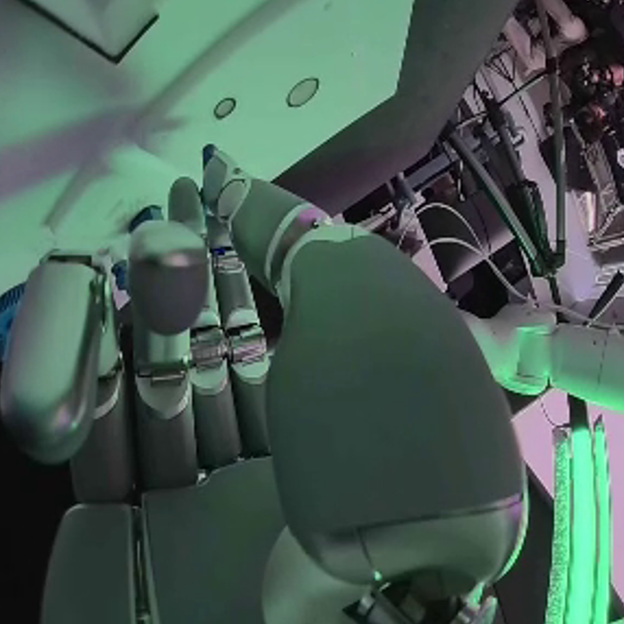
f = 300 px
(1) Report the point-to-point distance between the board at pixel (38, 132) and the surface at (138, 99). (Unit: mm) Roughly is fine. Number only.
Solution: 44
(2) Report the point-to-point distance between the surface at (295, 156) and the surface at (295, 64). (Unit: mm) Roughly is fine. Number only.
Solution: 109
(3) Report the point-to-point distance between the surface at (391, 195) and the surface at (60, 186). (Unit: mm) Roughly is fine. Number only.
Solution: 1521
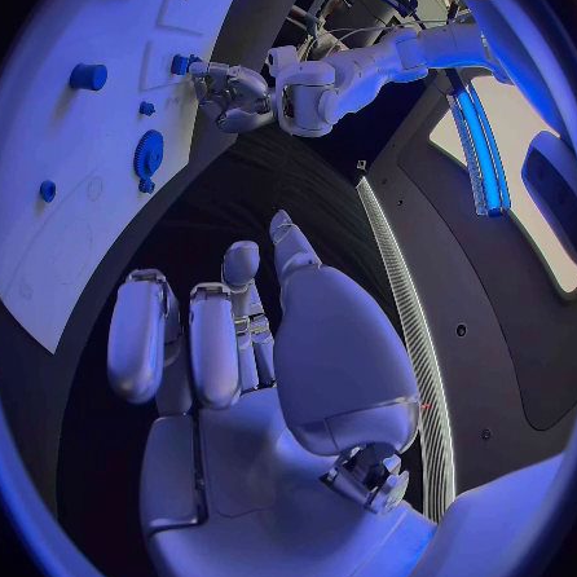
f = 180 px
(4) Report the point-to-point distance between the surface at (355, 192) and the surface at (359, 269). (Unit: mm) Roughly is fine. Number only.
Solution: 1726
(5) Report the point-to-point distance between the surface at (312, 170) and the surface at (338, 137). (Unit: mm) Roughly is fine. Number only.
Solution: 1011
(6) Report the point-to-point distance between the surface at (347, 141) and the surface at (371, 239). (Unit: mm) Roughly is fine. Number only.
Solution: 1466
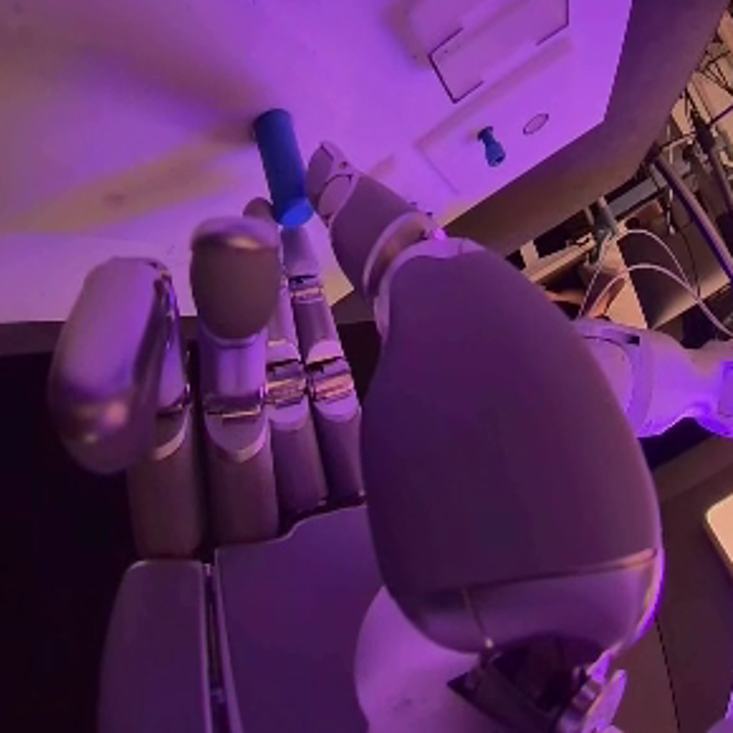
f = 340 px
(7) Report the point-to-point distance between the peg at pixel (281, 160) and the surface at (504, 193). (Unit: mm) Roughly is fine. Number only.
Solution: 297
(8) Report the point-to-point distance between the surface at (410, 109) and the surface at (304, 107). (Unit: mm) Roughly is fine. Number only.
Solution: 62
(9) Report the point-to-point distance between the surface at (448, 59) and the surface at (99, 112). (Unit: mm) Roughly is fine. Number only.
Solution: 139
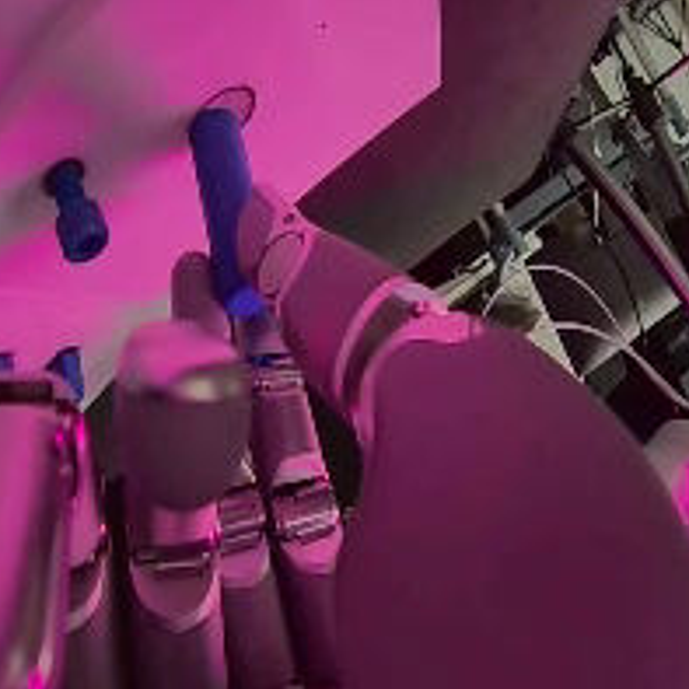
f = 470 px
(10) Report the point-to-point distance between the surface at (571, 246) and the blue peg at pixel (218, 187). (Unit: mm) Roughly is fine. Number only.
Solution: 1446
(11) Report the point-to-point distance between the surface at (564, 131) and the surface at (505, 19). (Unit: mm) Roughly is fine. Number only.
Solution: 365
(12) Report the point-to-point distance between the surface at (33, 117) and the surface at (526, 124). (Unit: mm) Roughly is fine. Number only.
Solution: 388
